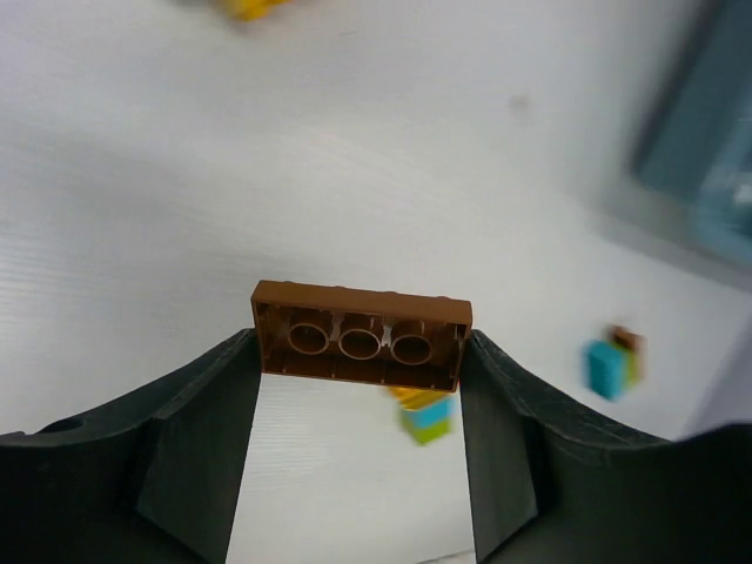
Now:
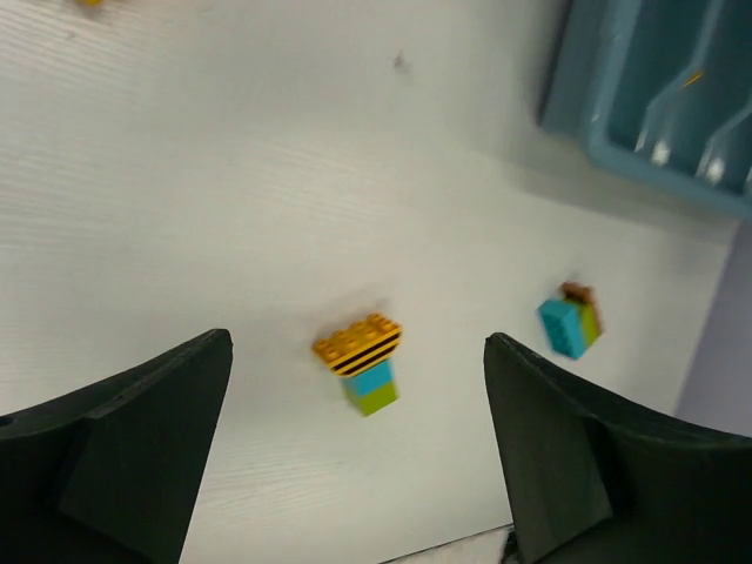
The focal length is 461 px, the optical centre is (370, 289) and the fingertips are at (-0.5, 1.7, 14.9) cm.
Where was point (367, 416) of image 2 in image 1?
[420, 446]
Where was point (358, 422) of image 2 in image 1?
[412, 449]
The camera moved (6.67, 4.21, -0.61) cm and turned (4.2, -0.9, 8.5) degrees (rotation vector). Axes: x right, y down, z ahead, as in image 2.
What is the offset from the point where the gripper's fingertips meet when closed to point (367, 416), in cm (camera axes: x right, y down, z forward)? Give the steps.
Match in image 1: (420, 446)
Lens distortion: small
Corrected for the turn = (420, 446) rotated by (-4.2, 0.9, -8.5) degrees = (455, 475)
Disparity in x = 455 − 367 = 88 px
Pixels from centre = 455 − 370 = 85 px
Depth = (focal length × move right − pixels from centre × move ahead) / disparity = (461 × 6.67 − 85 × (-0.61)) / 88 = (3074.87 − (-51.85)) / 88 = 3126.72 / 88 = 35.5 cm
Right of the camera = (x − centre x) × depth / focal length = (367 − 370) × 35.5 / 461 = -0.2 cm
Down from the camera = (y − centre y) × depth / focal length = (416 − 289) × 35.5 / 461 = 9.8 cm
Offset = (right, down, depth) − fingertips = (-0.2, 9.8, 35.5) − (-0.5, 1.7, 14.9) = (0.3, 8.1, 20.6) cm
Between the fingers? no
